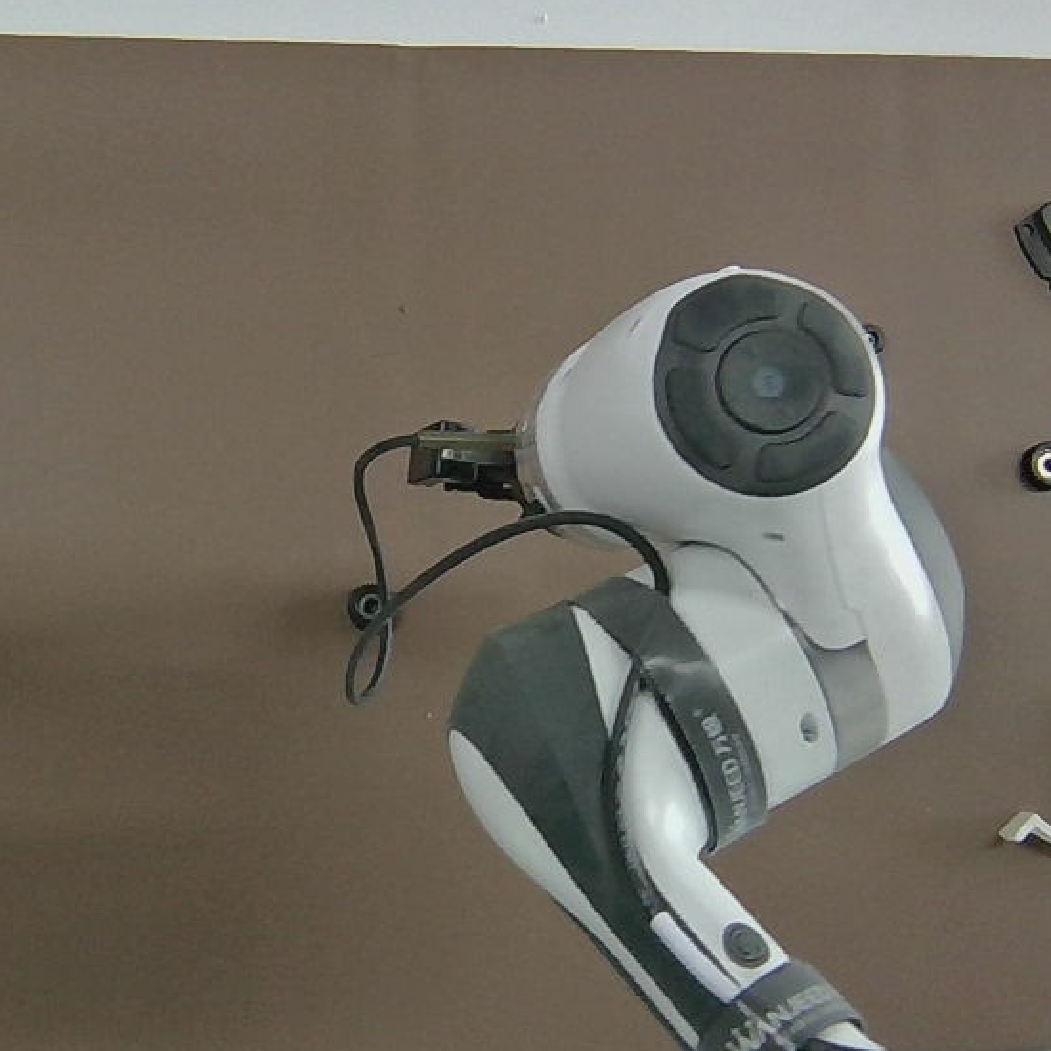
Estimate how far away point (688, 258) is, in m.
0.911
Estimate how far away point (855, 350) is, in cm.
40.5
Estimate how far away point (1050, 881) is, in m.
0.854
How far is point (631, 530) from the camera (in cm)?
51.4
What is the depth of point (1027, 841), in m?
0.851
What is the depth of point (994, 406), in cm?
89.5
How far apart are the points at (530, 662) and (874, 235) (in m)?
0.618
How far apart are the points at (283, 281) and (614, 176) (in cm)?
24.5
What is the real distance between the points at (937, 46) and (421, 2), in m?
0.369
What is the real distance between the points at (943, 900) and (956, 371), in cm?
35.5
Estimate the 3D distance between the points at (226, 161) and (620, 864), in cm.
66.2
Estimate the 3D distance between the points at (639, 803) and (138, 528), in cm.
53.9
